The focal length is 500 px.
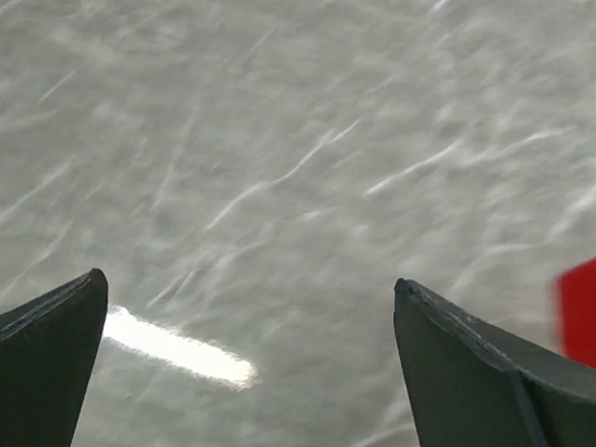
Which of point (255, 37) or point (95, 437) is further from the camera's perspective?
point (255, 37)

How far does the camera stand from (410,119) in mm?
351

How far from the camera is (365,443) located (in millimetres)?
261

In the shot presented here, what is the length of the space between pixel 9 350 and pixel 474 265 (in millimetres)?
275

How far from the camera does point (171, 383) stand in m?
0.26

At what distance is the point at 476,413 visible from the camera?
0.09m

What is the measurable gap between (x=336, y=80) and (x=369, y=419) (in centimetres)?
22.3

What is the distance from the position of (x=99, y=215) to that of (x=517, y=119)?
0.29 m

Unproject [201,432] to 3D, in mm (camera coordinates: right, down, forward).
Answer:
(-49, 106, 249)

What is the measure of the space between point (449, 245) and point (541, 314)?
67 millimetres

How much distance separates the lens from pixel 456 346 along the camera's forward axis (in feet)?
0.33

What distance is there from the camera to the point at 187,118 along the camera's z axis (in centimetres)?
32.3

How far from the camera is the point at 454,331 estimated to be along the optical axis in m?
0.10

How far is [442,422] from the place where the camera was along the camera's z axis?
11.0cm

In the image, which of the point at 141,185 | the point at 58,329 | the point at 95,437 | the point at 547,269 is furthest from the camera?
the point at 547,269

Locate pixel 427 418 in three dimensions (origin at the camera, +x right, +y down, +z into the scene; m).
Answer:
(0.030, 0.046, 0.119)

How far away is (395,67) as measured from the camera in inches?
14.51

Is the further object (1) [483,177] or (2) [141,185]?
(1) [483,177]

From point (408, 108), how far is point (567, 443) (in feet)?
1.02

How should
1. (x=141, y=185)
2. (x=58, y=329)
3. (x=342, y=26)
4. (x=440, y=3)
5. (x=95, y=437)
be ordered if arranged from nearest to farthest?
(x=58, y=329) → (x=95, y=437) → (x=141, y=185) → (x=342, y=26) → (x=440, y=3)

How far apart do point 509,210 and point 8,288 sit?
1.005ft

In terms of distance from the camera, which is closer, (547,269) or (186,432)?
(186,432)

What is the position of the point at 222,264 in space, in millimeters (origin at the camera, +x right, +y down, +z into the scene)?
(-44, 24, 287)
